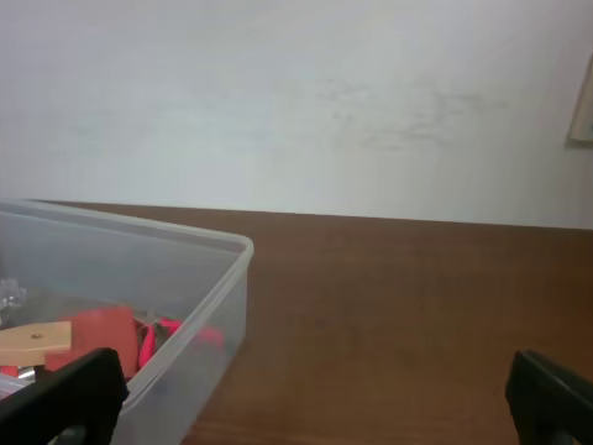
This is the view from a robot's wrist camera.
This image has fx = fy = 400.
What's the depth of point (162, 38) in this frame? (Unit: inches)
around 21.5 inches

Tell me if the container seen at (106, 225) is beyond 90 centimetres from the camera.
nope

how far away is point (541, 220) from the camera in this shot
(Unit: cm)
around 60.3 centimetres

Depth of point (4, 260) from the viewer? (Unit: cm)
around 43.9 centimetres

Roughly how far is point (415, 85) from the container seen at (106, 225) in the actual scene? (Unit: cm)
around 41.7 centimetres

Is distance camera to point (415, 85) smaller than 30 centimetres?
nope

